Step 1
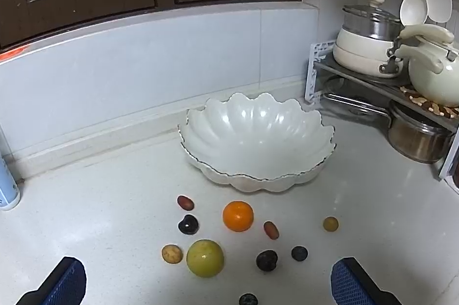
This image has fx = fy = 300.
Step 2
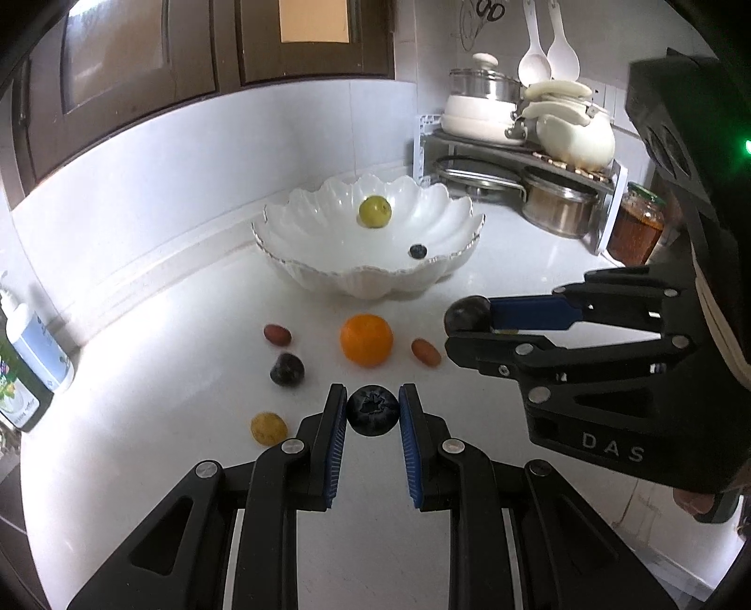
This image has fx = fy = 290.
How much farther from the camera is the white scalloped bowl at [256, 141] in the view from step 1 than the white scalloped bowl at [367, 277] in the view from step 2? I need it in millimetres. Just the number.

357

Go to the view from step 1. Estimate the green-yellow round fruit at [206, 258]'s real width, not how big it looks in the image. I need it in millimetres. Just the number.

47

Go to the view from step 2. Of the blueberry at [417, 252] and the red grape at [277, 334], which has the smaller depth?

red grape

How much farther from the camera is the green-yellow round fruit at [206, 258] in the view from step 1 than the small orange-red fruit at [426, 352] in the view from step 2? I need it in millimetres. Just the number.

112

